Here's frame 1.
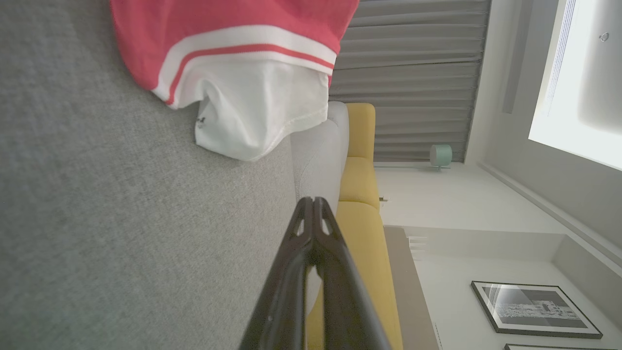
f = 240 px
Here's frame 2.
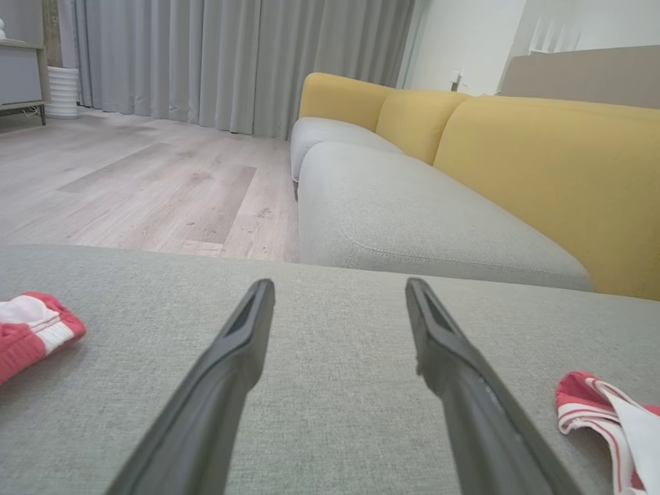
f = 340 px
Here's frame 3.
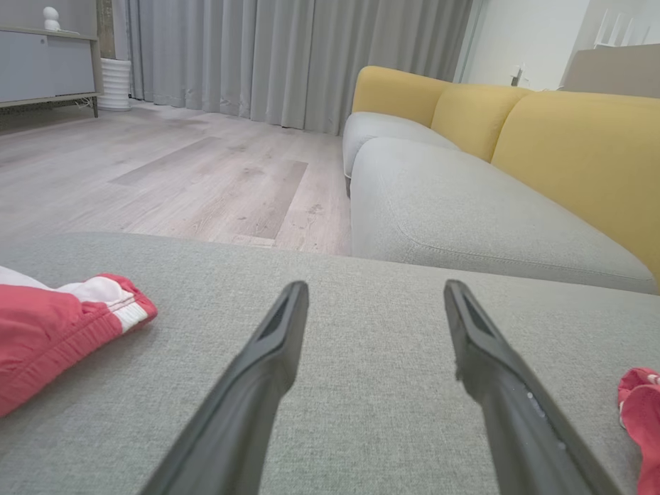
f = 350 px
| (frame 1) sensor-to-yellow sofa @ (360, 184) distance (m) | 2.05 |
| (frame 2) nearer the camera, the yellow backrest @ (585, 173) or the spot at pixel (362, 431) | spot at pixel (362, 431) |
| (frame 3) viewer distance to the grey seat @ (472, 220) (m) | 0.63 |
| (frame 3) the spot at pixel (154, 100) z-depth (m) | 3.51 |
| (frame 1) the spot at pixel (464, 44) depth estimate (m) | 3.01 |
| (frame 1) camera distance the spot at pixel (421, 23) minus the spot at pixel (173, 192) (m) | 2.87 |
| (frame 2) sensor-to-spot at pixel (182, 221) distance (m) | 1.30 |
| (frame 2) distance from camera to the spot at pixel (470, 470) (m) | 0.06 |
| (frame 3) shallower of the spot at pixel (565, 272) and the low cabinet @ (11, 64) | spot at pixel (565, 272) |
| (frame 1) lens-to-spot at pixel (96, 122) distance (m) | 0.10 |
